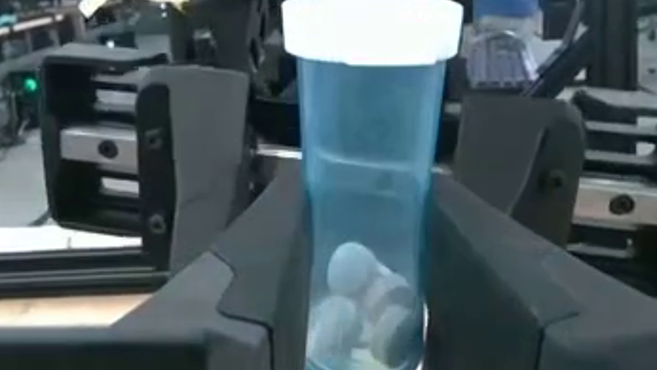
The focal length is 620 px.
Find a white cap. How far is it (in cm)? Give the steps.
Position in the image: (371, 27)
Endpoints: (283, 25), (459, 30)
Size in the image = √((459 − 283)² + (30 − 25)²) = 176 px
True size ≈ 2.6 cm
Distance = focal length × true size ÷ size in the image = 620 × 2.6 ÷ 176 = 9.2 cm
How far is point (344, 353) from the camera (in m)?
0.103
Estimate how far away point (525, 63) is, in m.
1.110
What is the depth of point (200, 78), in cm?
15.4
